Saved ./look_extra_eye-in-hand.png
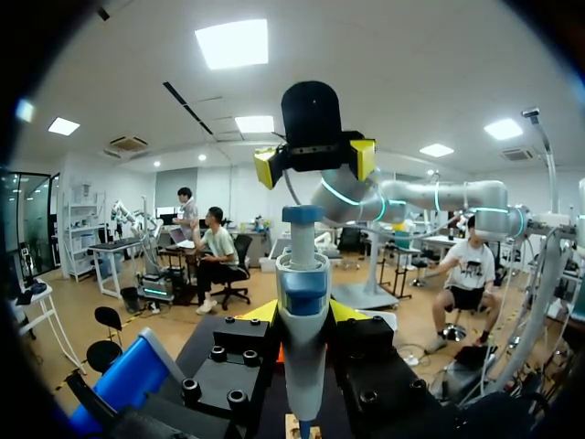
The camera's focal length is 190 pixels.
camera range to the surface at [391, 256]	438 centimetres.
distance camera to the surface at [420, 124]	233 centimetres.
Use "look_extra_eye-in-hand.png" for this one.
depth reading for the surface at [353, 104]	215 centimetres.
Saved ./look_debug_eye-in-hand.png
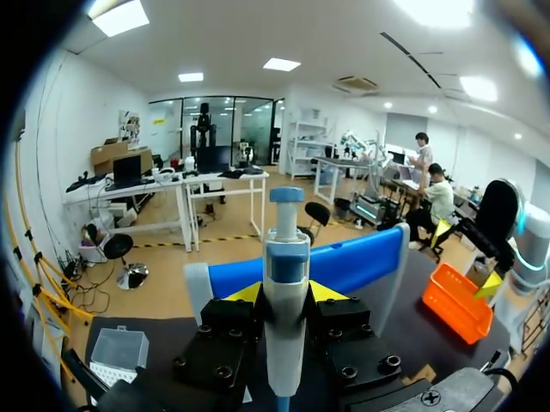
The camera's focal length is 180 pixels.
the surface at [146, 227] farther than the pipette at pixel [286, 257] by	157 centimetres.
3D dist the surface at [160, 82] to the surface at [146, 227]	390 centimetres.
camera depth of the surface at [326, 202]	324 centimetres.
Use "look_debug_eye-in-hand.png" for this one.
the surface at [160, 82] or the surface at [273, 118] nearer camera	The surface at [160, 82].
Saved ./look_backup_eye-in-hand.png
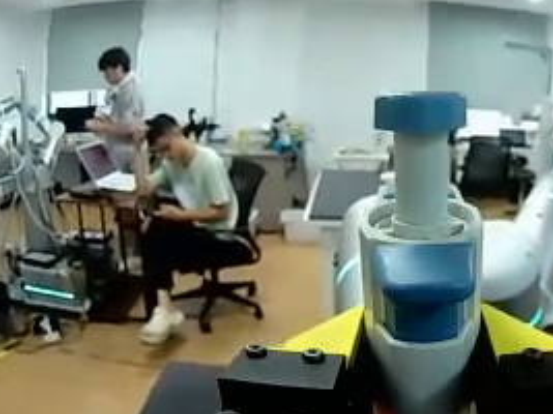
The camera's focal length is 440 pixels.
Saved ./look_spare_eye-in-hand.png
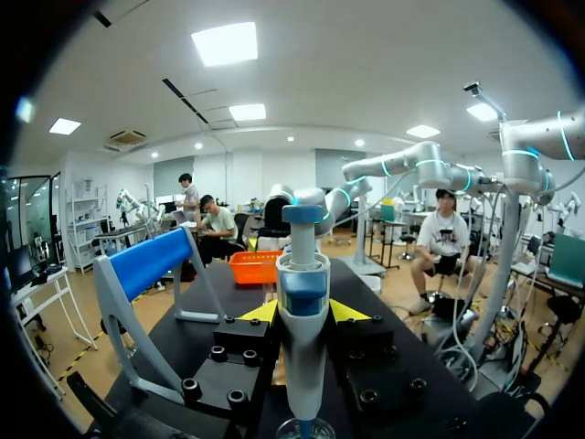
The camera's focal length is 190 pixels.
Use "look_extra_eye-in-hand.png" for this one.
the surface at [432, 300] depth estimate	226 centimetres.
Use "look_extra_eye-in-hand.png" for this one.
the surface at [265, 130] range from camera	300 centimetres.
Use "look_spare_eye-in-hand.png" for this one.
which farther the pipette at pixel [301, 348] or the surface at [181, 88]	The surface at [181, 88].
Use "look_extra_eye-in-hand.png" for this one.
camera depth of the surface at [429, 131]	248 centimetres.
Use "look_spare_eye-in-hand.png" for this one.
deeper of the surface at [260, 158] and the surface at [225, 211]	The surface at [260, 158].
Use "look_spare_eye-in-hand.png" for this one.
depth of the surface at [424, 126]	309 centimetres.
